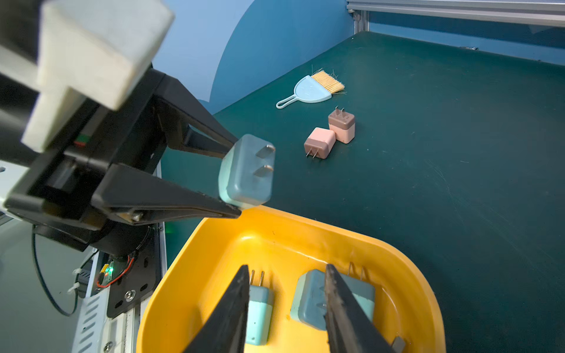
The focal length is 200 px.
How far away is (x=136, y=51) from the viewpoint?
6.1 centimetres

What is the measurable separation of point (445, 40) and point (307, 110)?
39.4cm

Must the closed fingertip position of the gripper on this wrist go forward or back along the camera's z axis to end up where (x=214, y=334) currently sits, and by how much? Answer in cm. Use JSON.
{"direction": "back", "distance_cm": 3.5}

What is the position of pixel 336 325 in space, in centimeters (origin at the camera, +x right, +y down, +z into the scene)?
(2.1, 5.8, 7.7)

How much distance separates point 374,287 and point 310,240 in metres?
0.079

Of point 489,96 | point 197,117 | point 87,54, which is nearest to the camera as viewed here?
point 87,54

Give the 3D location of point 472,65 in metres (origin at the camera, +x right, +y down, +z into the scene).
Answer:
(0.401, -0.199, 0.415)

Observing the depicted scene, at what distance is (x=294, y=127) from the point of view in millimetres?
434

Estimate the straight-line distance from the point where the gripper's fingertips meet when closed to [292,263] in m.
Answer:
0.169

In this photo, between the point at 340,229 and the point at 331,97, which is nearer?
the point at 340,229

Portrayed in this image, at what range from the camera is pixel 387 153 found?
0.324 metres

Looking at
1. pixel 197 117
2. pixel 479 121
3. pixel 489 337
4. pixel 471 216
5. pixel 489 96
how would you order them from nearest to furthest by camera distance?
pixel 197 117 < pixel 489 337 < pixel 471 216 < pixel 479 121 < pixel 489 96

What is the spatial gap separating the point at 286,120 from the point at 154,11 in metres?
0.406

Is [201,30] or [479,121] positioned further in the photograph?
[201,30]

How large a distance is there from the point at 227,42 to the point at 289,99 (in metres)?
0.215

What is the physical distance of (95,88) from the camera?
0.066 m

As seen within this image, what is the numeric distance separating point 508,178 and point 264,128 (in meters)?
0.402

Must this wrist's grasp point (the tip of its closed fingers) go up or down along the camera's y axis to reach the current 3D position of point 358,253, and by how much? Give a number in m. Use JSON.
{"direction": "down", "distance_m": 0.031}

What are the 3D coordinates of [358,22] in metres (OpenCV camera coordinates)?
(0.261, -0.459, 0.673)

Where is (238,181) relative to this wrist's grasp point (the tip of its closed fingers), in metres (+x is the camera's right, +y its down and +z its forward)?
(-0.030, -0.042, 0.038)

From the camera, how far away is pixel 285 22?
22.14 inches

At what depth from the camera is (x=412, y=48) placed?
0.527 meters

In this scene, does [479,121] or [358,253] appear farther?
[479,121]

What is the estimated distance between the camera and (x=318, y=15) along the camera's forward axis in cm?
60.1

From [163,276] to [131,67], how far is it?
31.3 centimetres

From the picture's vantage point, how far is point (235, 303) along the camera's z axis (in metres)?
0.073

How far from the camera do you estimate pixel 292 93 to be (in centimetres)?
53.3
